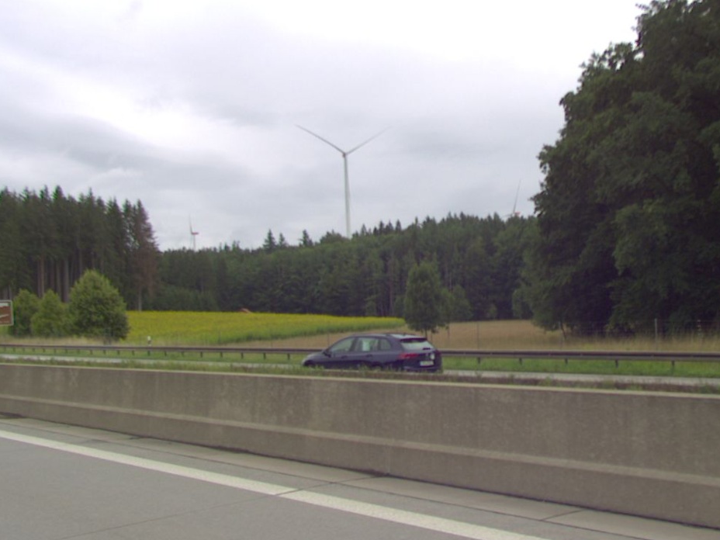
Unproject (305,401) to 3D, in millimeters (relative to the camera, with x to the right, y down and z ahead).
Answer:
(-644, 1546, 9331)

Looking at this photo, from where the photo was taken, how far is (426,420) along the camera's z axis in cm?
781

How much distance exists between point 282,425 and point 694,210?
143ft

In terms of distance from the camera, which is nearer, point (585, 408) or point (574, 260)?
point (585, 408)

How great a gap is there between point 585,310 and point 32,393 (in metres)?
61.0

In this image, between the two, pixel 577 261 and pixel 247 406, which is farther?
pixel 577 261

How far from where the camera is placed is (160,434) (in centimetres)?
1151

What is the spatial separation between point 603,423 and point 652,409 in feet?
1.56

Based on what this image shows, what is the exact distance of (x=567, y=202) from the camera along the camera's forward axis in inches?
2615

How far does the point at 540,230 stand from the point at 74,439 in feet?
196

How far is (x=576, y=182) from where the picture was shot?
5886 cm

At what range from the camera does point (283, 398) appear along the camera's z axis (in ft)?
31.4

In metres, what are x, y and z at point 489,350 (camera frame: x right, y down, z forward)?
(3.01, 1.80, 17.53)

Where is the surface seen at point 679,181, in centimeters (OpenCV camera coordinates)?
(1874, -505, 4423)

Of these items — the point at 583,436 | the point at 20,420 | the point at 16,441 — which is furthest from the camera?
the point at 20,420

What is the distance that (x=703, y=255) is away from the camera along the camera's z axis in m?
46.0

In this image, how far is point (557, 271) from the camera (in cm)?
6485

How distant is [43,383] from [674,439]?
1227 centimetres

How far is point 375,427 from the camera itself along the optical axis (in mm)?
8294

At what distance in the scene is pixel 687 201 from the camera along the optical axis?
150 ft

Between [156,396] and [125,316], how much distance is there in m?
71.7

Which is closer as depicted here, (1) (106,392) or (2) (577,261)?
(1) (106,392)

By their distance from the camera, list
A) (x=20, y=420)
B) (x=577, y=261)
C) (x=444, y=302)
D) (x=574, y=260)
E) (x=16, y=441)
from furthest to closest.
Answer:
1. (x=444, y=302)
2. (x=574, y=260)
3. (x=577, y=261)
4. (x=20, y=420)
5. (x=16, y=441)
